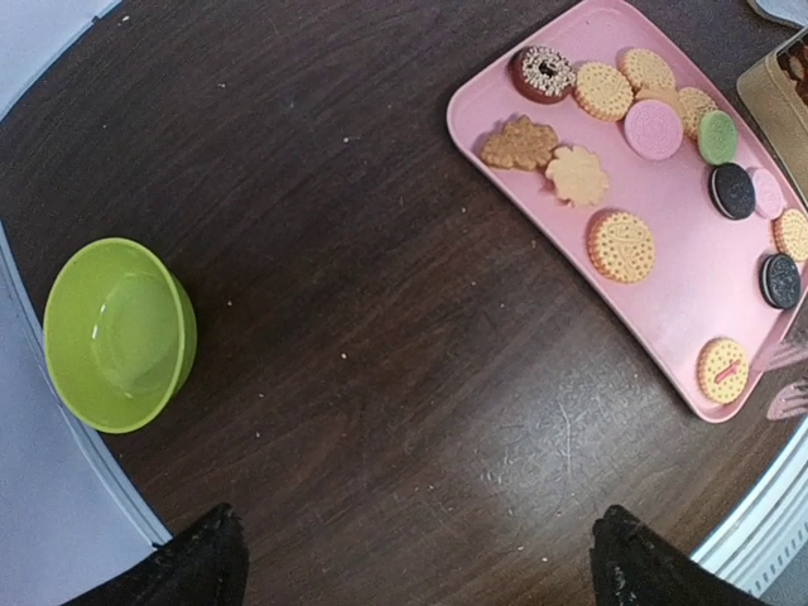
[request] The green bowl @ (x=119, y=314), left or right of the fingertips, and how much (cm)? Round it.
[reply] left 20 cm
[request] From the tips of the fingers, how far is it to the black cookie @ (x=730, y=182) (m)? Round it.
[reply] 0.33 m
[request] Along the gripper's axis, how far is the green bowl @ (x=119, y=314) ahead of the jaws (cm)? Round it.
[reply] 15 cm
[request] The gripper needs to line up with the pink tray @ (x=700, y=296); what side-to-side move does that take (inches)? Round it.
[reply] right 8 in
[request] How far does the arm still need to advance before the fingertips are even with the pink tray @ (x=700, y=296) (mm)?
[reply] 186 mm
